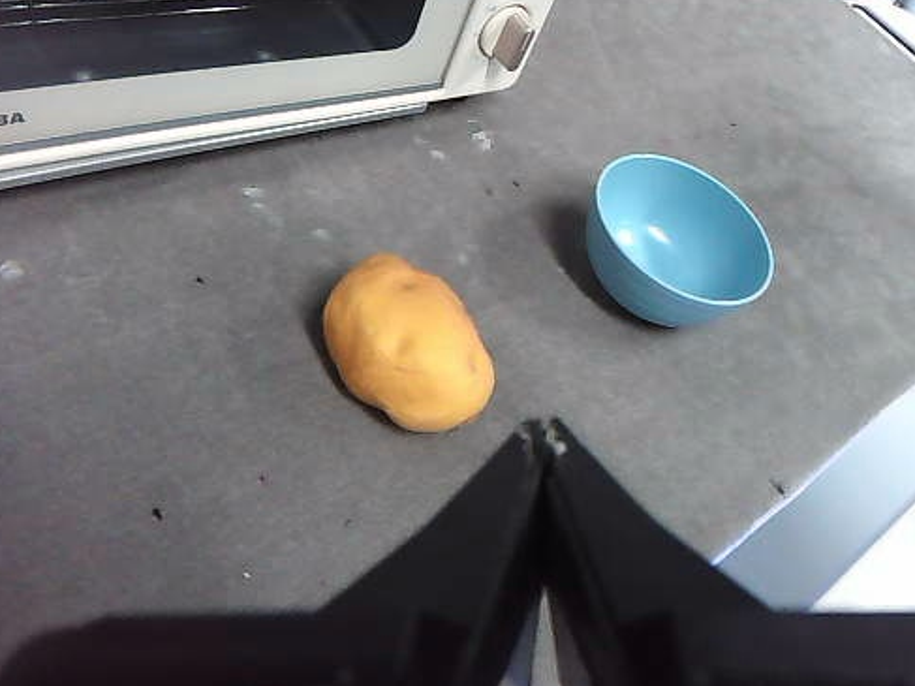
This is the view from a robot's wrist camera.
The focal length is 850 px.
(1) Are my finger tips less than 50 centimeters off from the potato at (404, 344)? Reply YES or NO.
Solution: YES
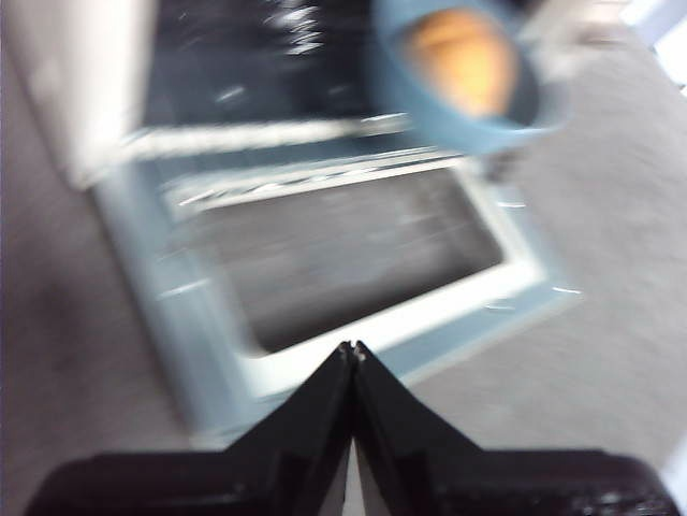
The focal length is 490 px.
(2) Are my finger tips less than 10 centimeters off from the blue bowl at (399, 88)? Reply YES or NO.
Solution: NO
